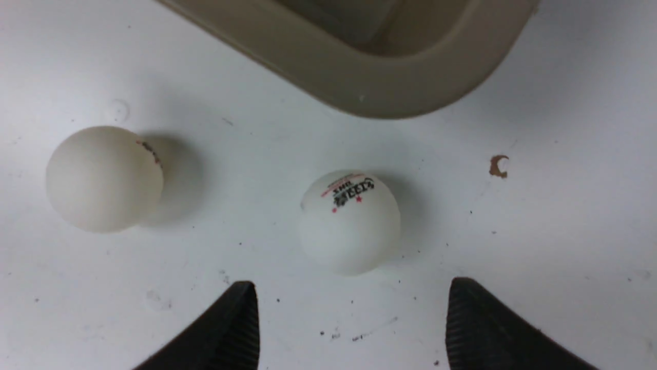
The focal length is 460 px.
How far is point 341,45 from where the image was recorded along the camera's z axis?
0.109 meters

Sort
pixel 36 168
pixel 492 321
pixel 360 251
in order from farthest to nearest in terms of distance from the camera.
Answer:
1. pixel 36 168
2. pixel 360 251
3. pixel 492 321

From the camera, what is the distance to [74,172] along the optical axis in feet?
0.526

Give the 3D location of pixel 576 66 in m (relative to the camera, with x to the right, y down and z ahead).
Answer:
(0.103, -0.055, 0.202)

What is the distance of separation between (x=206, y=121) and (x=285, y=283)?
3.03 inches

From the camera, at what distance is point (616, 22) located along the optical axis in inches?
7.96

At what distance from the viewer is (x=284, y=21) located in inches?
4.27

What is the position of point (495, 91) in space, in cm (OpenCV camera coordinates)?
(6.7, -4.4, 20.1)

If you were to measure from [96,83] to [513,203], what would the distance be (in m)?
0.184

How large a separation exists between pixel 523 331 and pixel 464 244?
0.117 m

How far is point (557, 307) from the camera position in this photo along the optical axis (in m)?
0.205

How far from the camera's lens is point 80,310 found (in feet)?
0.649

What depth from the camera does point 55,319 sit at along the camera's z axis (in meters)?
0.198

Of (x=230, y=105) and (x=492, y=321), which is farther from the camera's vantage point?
(x=230, y=105)

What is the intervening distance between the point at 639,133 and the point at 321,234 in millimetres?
148

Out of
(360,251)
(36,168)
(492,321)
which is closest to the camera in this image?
(492,321)

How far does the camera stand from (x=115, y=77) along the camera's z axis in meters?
0.195

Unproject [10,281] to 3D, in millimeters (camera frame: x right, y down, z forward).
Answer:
(-138, 37, 196)

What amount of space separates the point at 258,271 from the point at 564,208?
0.444ft

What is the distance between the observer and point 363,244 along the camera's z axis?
164mm

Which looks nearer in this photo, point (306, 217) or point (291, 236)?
point (306, 217)

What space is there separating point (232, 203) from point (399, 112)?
0.109 meters

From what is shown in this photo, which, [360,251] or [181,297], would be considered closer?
[360,251]
